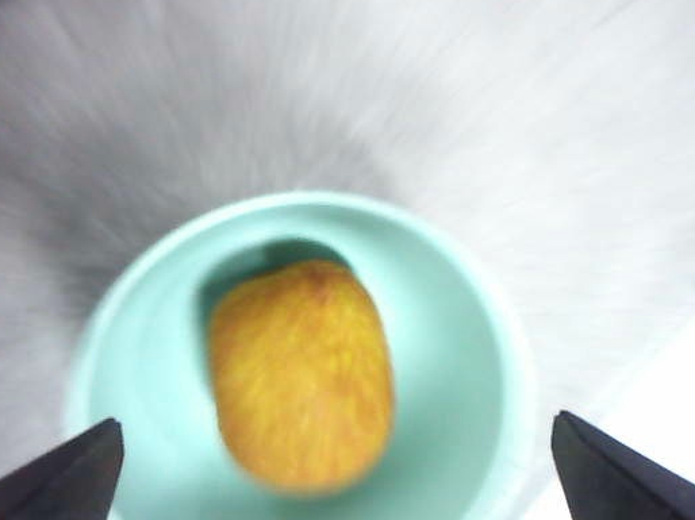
Operator: Which is further into the scene, the orange-brown fruit at x=302, y=372 or pixel x=369, y=124?
(A) pixel x=369, y=124
(B) the orange-brown fruit at x=302, y=372
Robot: A
Operator: Which is further into the scene, pixel x=588, y=22 or pixel x=165, y=496?
(A) pixel x=588, y=22
(B) pixel x=165, y=496
Robot: A
Operator: Which is further into the scene, the mint-green bowl at x=465, y=364 or pixel x=564, y=200?
(A) the mint-green bowl at x=465, y=364
(B) pixel x=564, y=200
Robot: B
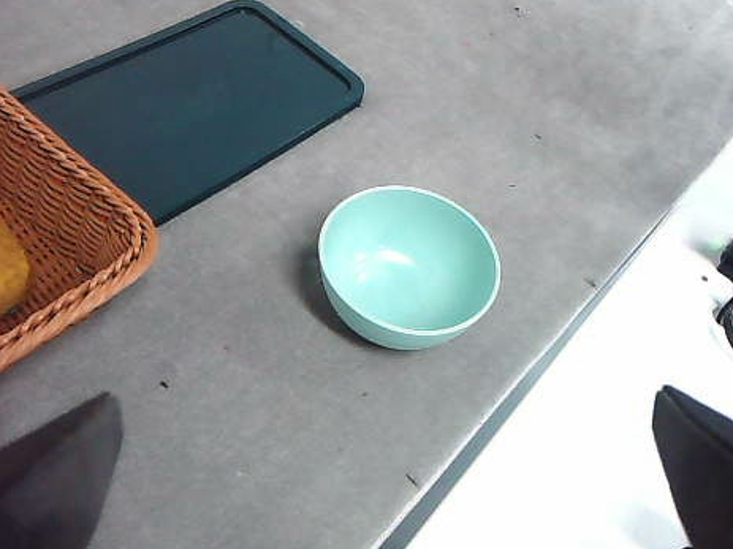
Operator: Which is further into the scene, the flat dark green rectangular plate at x=190, y=100 or the basket at x=111, y=253?
(A) the flat dark green rectangular plate
(B) the basket
Robot: A
Operator: Which is further into the scene, pixel x=398, y=486 or the empty mint-green bowl at x=409, y=265?
(A) pixel x=398, y=486
(B) the empty mint-green bowl at x=409, y=265
Robot: B
Operator: Which is further into the scene, pixel x=273, y=27 or pixel x=657, y=492?
(A) pixel x=657, y=492
(B) pixel x=273, y=27
Robot: B
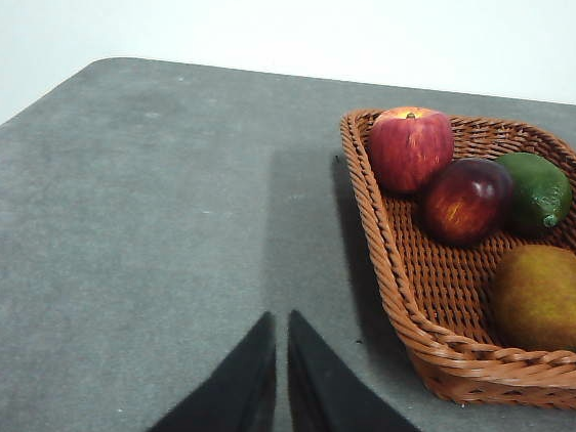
Operator: Which is further into the scene, the green fruit at x=536, y=191 or the golden fruit at x=547, y=296?
(A) the golden fruit
(B) the green fruit
Robot: B
Operator: Which is further into the scene, the red apple at x=410, y=148 or pixel x=412, y=88?
(A) pixel x=412, y=88
(B) the red apple at x=410, y=148
Robot: A
Operator: Which is further into the scene, pixel x=451, y=145 or the dark red-purple fruit at x=463, y=200?
(A) the dark red-purple fruit at x=463, y=200
(B) pixel x=451, y=145
Robot: B
